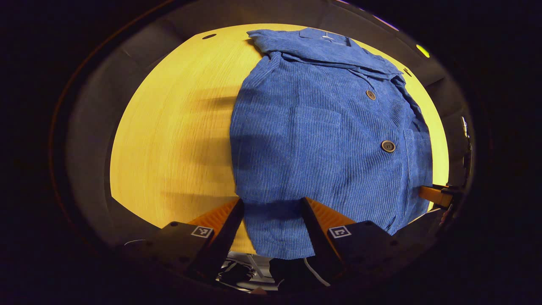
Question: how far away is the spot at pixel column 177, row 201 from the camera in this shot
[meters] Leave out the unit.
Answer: 0.15

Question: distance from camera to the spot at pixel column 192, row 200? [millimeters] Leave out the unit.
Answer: 145

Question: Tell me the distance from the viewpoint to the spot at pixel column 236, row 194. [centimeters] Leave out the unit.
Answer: 15

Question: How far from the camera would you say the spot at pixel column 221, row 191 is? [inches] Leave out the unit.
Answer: 6

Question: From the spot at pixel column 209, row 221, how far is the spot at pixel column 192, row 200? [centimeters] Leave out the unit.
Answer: 8

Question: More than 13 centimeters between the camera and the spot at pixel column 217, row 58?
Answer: Yep.

